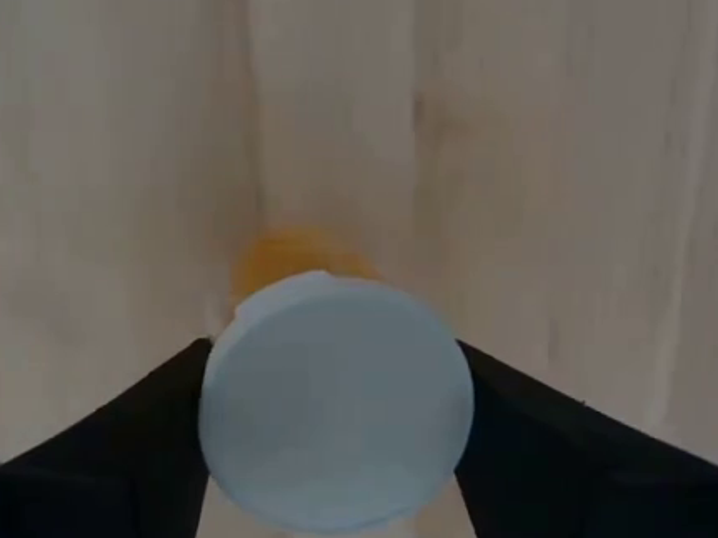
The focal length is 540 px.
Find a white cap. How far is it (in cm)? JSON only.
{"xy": [339, 397], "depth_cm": 8.3}
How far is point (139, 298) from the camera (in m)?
0.172
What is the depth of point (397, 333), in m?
0.081
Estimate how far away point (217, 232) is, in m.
0.168
